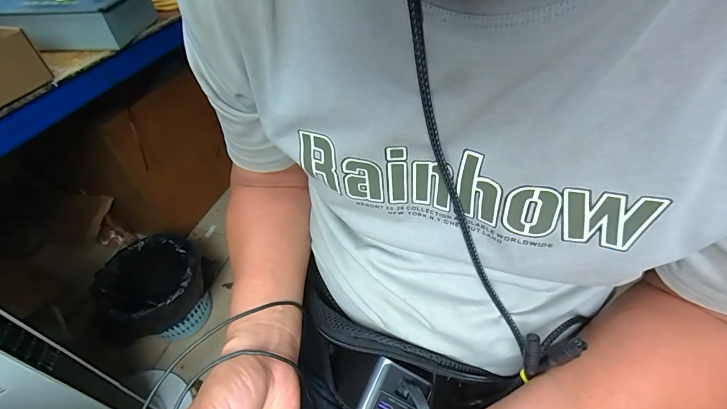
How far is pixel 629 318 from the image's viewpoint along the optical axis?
25.2 centimetres

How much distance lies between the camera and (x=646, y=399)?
0.701 ft

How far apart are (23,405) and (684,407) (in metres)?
0.811

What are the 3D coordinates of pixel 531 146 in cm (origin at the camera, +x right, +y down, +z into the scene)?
(8.5, -2.9, 17.9)

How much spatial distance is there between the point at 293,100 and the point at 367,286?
0.536 feet

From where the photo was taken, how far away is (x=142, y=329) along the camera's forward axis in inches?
33.44

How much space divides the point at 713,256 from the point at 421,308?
0.176m

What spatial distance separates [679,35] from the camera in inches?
5.36

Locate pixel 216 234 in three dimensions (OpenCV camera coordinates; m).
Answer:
(-0.536, 0.110, 1.287)

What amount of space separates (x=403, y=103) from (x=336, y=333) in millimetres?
213

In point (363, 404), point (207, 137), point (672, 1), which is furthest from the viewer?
point (207, 137)

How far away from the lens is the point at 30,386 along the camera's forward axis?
53.4cm

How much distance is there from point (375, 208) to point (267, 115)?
10.4cm

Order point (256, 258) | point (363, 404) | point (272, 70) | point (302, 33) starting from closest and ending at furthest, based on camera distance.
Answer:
point (302, 33) → point (272, 70) → point (363, 404) → point (256, 258)

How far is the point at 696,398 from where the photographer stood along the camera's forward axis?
215 millimetres

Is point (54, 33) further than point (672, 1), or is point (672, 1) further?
point (54, 33)

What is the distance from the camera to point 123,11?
72.0 centimetres

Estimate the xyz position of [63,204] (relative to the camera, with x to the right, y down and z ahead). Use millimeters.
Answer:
(-927, 1, 1089)

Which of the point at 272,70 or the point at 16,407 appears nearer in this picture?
the point at 272,70

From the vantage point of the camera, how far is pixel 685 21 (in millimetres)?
134

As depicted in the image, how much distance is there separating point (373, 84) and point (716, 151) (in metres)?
0.160

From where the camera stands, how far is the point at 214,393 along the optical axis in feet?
0.779

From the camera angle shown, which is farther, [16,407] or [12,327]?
[16,407]
